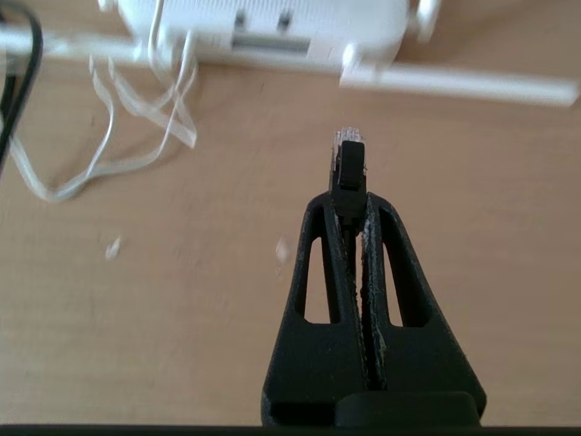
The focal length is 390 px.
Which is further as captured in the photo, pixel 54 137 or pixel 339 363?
pixel 54 137

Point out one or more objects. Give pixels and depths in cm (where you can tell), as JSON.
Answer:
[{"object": "ethernet cable", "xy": [348, 166]}, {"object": "router", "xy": [266, 27], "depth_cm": 26.6}]

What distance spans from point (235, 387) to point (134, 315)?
75 millimetres

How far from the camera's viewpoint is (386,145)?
0.279 meters

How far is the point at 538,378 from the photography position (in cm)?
22.9

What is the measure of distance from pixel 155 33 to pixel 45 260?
0.167 metres

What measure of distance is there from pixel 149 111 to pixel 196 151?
48 millimetres

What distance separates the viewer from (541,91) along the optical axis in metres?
0.289

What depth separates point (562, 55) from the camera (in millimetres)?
302

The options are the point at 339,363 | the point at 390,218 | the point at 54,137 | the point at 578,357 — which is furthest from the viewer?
the point at 54,137

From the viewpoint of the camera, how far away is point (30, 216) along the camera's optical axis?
10.46 inches

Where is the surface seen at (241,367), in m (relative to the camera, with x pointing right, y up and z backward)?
(-0.029, -0.088, -0.234)

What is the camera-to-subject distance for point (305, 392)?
0.228 feet

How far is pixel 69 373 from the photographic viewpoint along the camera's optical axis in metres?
0.235

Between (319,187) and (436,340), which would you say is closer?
(436,340)

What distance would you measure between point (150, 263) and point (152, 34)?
15.7cm

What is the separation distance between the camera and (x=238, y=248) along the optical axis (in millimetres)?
256

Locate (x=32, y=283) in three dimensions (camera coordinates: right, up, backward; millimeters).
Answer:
(-159, -40, -252)
